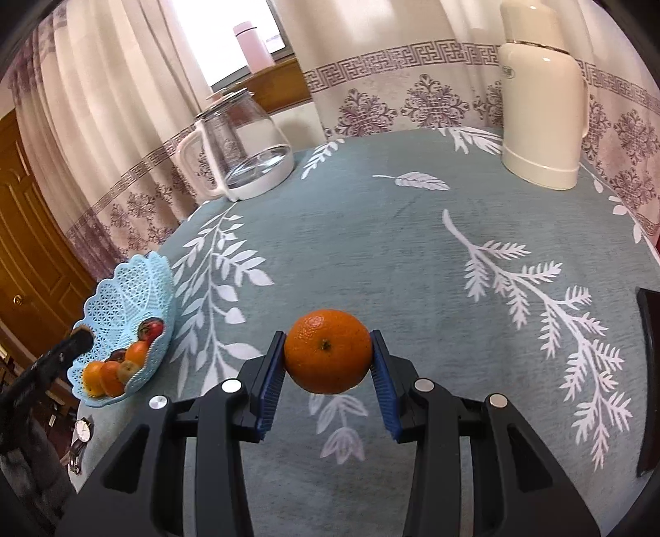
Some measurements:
In the real world, how wide is the orange fruit located at x=328, y=355?
0.037 meters
What's the length of the vector from the kettle located at x=248, y=153 to the orange fruit located at x=328, y=355?
0.432 meters
Which is farther out, the orange fruit located at x=328, y=355 or the kettle located at x=248, y=153?
The kettle
